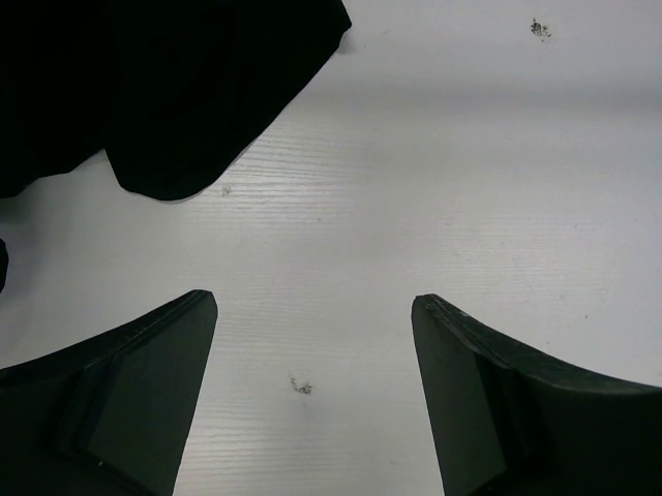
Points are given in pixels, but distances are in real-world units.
Q: How far from the spot at x=460, y=22 is the spot at x=116, y=288?
A: 35.1 centimeters.
Q: Quick check: how far is the spot at x=363, y=99 from the spot at x=504, y=20?
A: 14.3 centimeters.
Q: Say how far the spot at x=342, y=34 is from the spot at x=474, y=164.
A: 15.1 centimeters.
Q: what is distance of the spot at x=342, y=34 to the camera
A: 32.9 centimeters.
